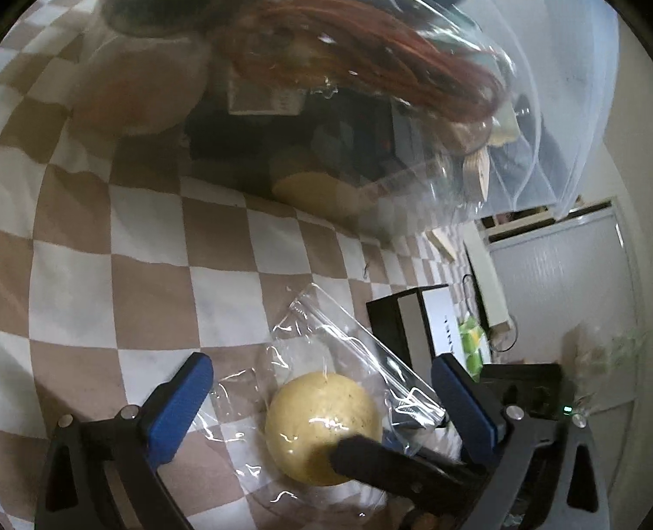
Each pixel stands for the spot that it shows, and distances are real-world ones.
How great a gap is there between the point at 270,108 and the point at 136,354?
0.11 meters

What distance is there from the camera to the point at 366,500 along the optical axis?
132mm

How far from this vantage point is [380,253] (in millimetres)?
243

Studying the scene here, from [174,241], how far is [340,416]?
10.6 cm

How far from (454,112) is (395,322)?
15.3 cm

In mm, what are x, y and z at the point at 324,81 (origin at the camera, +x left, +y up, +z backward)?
(0, 68, -82)

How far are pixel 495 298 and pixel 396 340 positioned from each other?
1.886ft

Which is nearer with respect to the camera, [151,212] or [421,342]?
[151,212]

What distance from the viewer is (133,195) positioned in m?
0.09

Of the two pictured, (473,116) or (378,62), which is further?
(473,116)

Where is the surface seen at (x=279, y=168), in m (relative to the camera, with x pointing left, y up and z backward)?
(0.024, 0.051, -0.131)

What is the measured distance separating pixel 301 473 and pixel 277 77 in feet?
0.53

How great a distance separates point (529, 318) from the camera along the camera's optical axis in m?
1.03

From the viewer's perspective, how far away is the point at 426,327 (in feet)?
0.62

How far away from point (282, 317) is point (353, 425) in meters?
0.07

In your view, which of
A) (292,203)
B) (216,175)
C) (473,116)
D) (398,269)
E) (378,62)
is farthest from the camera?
(398,269)

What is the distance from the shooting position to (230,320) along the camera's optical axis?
4.37 inches

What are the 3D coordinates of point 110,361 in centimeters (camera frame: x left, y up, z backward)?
(7.6, -3.3, -6.6)

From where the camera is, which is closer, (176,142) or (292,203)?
(176,142)

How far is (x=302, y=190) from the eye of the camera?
15.4cm

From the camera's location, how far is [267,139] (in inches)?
4.33

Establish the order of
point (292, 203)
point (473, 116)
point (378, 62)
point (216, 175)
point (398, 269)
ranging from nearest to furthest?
1. point (378, 62)
2. point (473, 116)
3. point (216, 175)
4. point (292, 203)
5. point (398, 269)

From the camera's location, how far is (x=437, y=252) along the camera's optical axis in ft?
1.38
